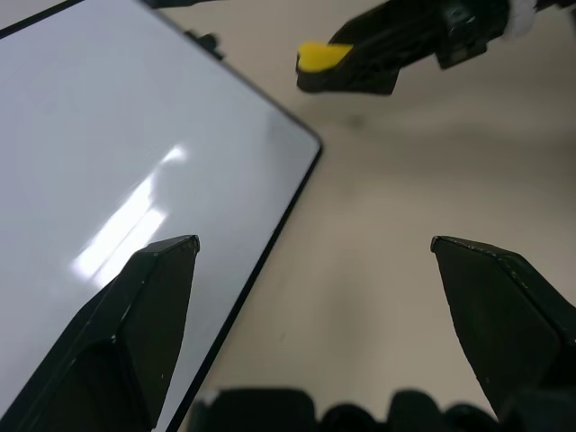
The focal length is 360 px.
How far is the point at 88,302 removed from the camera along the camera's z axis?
0.214ft

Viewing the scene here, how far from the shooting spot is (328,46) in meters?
0.197

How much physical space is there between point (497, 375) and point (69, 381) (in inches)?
3.22

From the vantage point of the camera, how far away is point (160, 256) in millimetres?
75

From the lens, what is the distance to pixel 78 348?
0.056m

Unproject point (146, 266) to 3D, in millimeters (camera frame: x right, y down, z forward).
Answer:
(-29, 10, 71)

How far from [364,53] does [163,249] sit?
0.533ft

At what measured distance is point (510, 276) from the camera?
70 millimetres

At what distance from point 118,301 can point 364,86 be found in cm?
18.5

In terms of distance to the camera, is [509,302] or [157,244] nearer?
[509,302]

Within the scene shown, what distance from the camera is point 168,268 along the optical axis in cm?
7.8

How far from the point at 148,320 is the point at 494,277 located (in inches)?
2.81

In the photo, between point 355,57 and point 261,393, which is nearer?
point 261,393

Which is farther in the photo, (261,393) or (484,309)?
(484,309)

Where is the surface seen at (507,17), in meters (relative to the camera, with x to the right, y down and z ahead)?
(0.113, -0.104, 0.180)

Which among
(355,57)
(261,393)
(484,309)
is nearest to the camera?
(261,393)

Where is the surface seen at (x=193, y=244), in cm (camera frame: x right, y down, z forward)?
(-2.7, 0.7, 10.2)

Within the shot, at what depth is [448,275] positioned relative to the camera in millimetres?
96

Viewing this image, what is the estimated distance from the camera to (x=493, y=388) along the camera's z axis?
0.250 feet

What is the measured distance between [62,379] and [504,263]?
0.273 feet

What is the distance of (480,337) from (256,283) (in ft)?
0.435

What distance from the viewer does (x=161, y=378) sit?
7.3cm

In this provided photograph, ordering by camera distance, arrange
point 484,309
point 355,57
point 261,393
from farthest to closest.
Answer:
point 355,57 → point 484,309 → point 261,393
